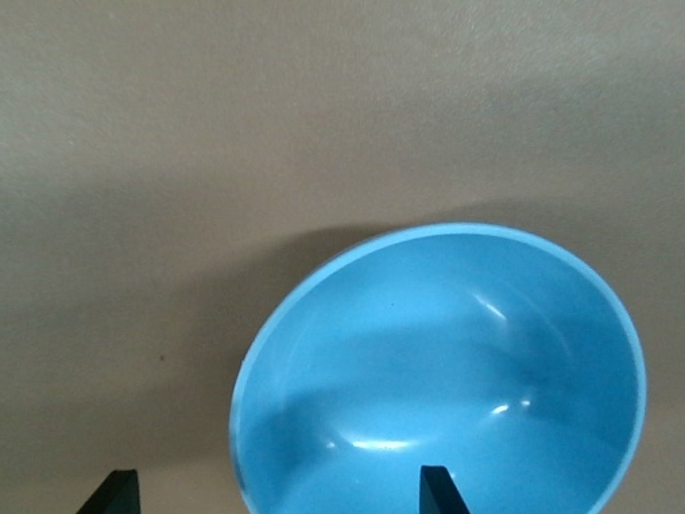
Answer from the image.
Where in the image do you see a blue bowl, and how far from the camera (in centimetres)?

(440, 409), 21 cm

How far from the camera would you say point (69, 499) is? A rough figure will do.

22 cm.

Tell me the distance from the viewpoint to point (99, 354). A rough figure will do.

20 cm.

